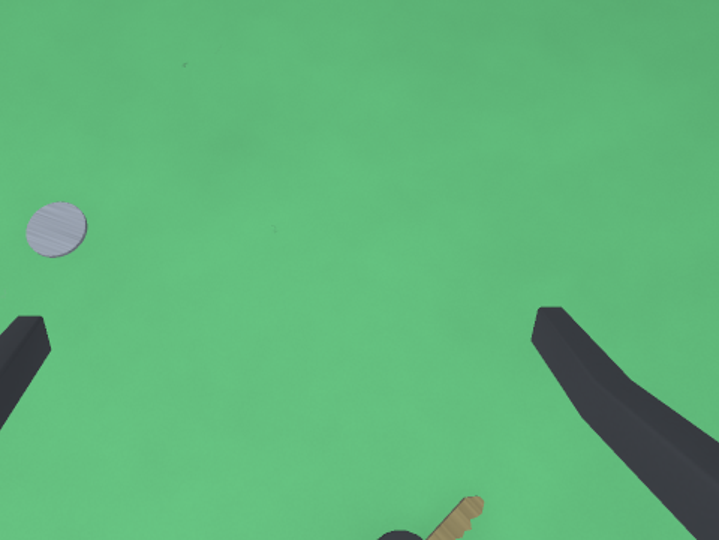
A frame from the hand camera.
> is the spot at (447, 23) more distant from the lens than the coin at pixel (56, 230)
Yes.
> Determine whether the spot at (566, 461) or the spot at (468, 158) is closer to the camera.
The spot at (566, 461).
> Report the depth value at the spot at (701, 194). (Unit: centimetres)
20.7 cm.
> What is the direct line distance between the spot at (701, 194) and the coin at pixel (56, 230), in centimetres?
22.6 cm.
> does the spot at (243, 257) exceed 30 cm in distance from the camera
No.
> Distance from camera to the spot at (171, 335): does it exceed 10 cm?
Yes.
